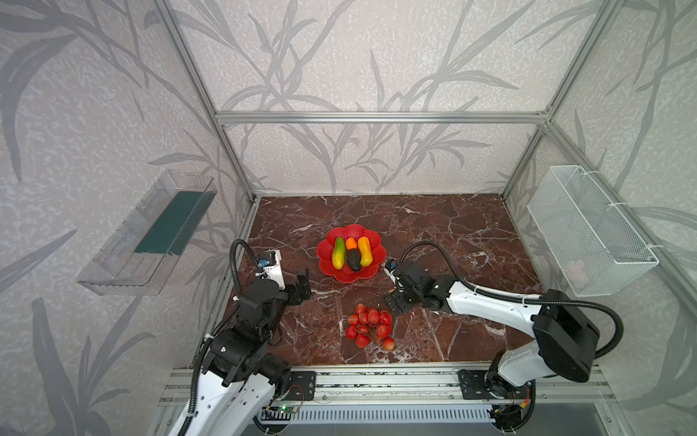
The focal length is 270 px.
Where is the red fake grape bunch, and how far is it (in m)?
(367, 325), 0.840 m
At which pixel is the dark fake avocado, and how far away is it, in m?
(354, 257), 0.978 m
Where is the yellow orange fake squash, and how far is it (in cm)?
(367, 258), 98.0 cm
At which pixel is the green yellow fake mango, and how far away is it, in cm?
(338, 251), 100.5 cm
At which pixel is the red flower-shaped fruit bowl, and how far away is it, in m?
(324, 251), 1.014 m
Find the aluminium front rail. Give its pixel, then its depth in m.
(334, 383), 0.770 m
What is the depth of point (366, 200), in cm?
122.4
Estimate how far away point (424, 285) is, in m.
0.67
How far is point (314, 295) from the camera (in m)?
0.93
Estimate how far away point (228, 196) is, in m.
1.10
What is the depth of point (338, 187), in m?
1.25
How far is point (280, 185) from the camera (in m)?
1.24
